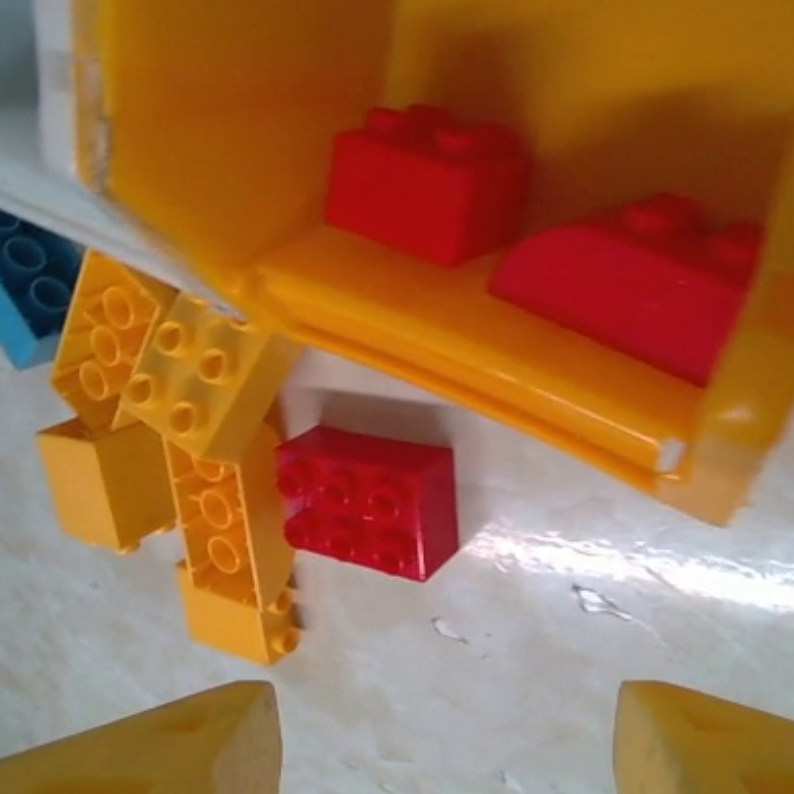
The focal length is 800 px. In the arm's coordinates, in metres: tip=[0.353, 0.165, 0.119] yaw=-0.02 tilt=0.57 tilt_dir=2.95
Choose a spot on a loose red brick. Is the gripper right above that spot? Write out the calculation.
Loose red brick: pixel (371, 497)
Going straight down, the gripper lands at: (649, 492)
Offset right in the picture ≈ -0.077 m
Offset up in the picture ≈ -0.028 m
Picture right, in the arm's axes = (cos(yaw), sin(yaw)) = (cos(-0.02), sin(-0.02)) = (1.000, -0.020)
Picture up, in the arm's axes = (-sin(yaw), cos(yaw)) = (0.020, 1.000)
Move = offset right * picture right + offset up * picture up = -0.077 * (1.000, -0.020) + (-0.028) * (0.020, 1.000) = (-0.078, -0.026) m
New position = tip + move = (0.353, 0.165) + (-0.078, -0.026) = (0.275, 0.139) m
Length of the move = sqrt((-0.078)^2 + (-0.026)^2) = 0.082 m
Lined up (within 0.02 m)? 0.082 >= 0.02, so no
